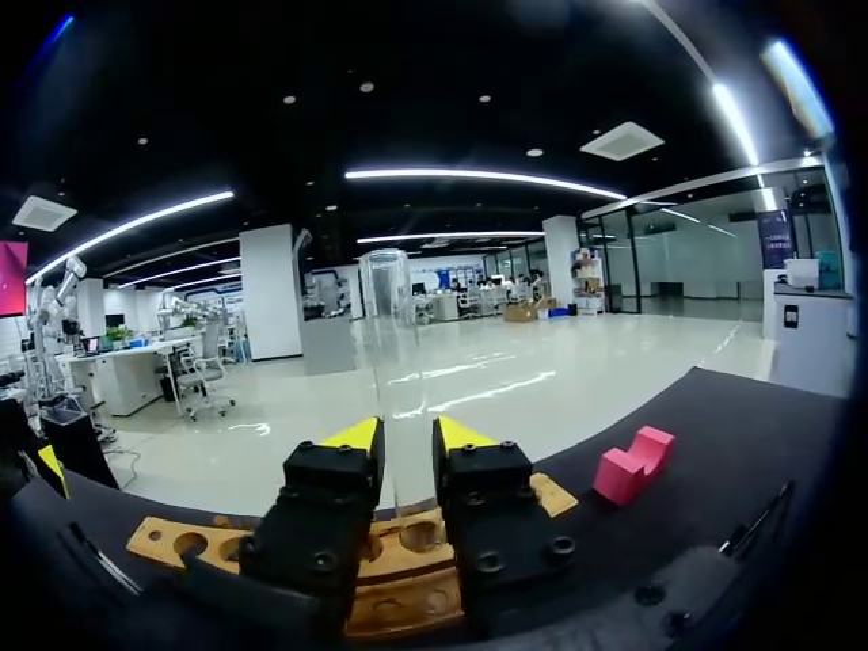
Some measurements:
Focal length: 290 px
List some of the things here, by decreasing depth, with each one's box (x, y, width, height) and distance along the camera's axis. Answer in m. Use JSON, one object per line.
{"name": "white desk", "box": [429, 293, 29, 28], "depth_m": 5.812}
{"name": "white office chair", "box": [458, 292, 23, 28], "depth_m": 5.809}
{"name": "cardboard box", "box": [503, 304, 34, 19], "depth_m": 5.775}
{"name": "cardboard box", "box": [579, 278, 23, 15], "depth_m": 5.653}
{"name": "white office chair", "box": [176, 323, 60, 99], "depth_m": 2.312}
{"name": "pink block", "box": [594, 448, 50, 58], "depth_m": 0.162}

